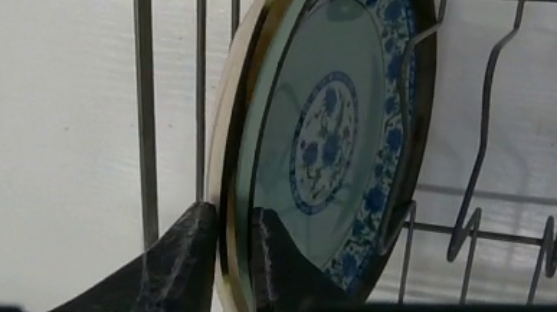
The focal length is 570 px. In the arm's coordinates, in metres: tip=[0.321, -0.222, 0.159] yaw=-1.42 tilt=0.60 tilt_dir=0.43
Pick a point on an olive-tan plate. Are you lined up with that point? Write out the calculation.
Olive-tan plate: at (231, 99)
Going straight down, the gripper lands at: (231, 217)
Error right in the picture ≈ -0.001 m
Error up in the picture ≈ 0.031 m
Picture right, in the arm's axes = (cos(yaw), sin(yaw)) = (cos(-1.42), sin(-1.42)) = (0.150, -0.989)
Picture up, in the arm's axes = (-sin(yaw), cos(yaw)) = (0.989, 0.150)
Move = error right × picture right + error up × picture up = -0.001 × (0.150, -0.989) + 0.031 × (0.989, 0.150) = (0.031, 0.006) m
New position = tip + move = (0.321, -0.222) + (0.031, 0.006) = (0.352, -0.216) m
Distance to move = √(0.031² + 0.006²) = 0.032 m
Lined up (within 0.02 m)? 0.032 ≥ 0.02, so no
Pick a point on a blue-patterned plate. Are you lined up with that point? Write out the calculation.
Blue-patterned plate: at (334, 114)
Going straight down, the gripper lands at: (231, 217)
Error right in the picture ≈ 0.022 m
Error up in the picture ≈ 0.014 m
Picture right, in the arm's axes = (cos(yaw), sin(yaw)) = (cos(-1.42), sin(-1.42)) = (0.150, -0.989)
Picture up, in the arm's axes = (-sin(yaw), cos(yaw)) = (0.989, 0.150)
Move = error right × picture right + error up × picture up = 0.022 × (0.150, -0.989) + 0.014 × (0.989, 0.150) = (0.017, -0.020) m
New position = tip + move = (0.321, -0.222) + (0.017, -0.020) = (0.338, -0.242) m
Distance to move = √(0.017² + (-0.020)²) = 0.026 m
Lined up (within 0.02 m)? 0.026 ≥ 0.02, so no
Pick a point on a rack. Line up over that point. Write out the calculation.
Rack: at (147, 20)
Going straight down, the gripper lands at: (231, 217)
Error right in the picture ≈ -0.080 m
Error up in the picture ≈ 0.038 m
Picture right, in the arm's axes = (cos(yaw), sin(yaw)) = (cos(-1.42), sin(-1.42)) = (0.150, -0.989)
Picture up, in the arm's axes = (-sin(yaw), cos(yaw)) = (0.989, 0.150)
Move = error right × picture right + error up × picture up = -0.080 × (0.150, -0.989) + 0.038 × (0.989, 0.150) = (0.026, 0.085) m
New position = tip + move = (0.321, -0.222) + (0.026, 0.085) = (0.347, -0.137) m
Distance to move = √(0.026² + 0.085²) = 0.089 m
Lined up to begin with (within 0.02 m)? 0.089 ≥ 0.02, so no
